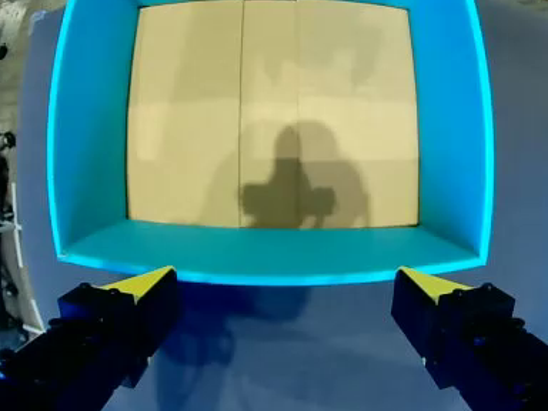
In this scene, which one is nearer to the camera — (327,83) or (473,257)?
(473,257)

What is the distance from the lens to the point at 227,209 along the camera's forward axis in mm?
345

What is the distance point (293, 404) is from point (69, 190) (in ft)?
1.36

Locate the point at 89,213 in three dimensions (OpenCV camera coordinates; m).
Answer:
(-0.188, 0.015, 0.268)

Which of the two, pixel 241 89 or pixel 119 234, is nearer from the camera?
pixel 119 234

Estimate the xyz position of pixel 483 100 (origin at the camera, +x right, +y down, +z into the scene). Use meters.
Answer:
(0.167, -0.078, 0.188)

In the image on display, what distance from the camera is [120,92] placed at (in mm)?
310

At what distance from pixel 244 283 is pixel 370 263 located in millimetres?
99

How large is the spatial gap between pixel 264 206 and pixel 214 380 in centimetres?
27.8

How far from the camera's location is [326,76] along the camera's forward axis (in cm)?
31.7

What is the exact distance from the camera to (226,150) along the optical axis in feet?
1.10

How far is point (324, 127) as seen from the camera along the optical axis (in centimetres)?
32.7

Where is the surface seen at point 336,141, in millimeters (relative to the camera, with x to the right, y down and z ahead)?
(70, -71, 329)

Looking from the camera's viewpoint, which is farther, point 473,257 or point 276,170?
point 276,170

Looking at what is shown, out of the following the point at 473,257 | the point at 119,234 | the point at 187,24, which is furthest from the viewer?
the point at 187,24

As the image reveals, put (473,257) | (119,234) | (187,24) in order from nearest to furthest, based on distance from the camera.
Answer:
(473,257) → (119,234) → (187,24)

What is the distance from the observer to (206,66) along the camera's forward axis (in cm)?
32.0

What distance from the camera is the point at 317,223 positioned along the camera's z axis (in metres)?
0.34

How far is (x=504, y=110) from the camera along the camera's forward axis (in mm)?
316

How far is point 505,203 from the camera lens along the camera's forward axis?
13.23 inches

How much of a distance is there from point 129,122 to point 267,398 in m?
0.43

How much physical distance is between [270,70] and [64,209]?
0.862 ft

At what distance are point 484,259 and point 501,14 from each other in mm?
382
